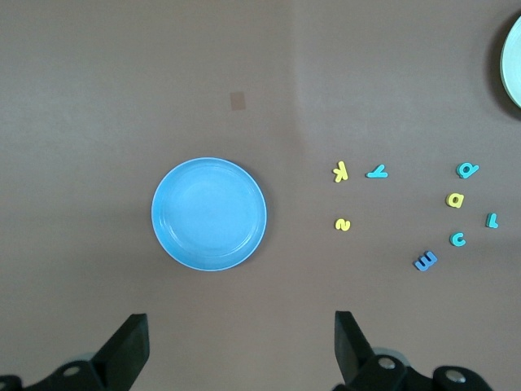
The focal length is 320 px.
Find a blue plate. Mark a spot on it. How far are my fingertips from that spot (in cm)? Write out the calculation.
Where the fingertips would meet: pixel (243, 318), depth ≈ 16.4 cm
Blue plate: pixel (208, 204), depth ≈ 55.6 cm
Ahead = object depth − fingertip depth = 55.6 − 16.4 = 39.2 cm
Right of the fingertips ≈ -8.5 cm
Down from the fingertips ≈ -5.3 cm
Straight-line distance = √(ahead² + right² + down²) = √(39.2² + (-8.5)² + (-5.3)²) = 40.5 cm
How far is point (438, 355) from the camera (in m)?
0.600
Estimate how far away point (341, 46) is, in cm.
52.1
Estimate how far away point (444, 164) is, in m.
0.549
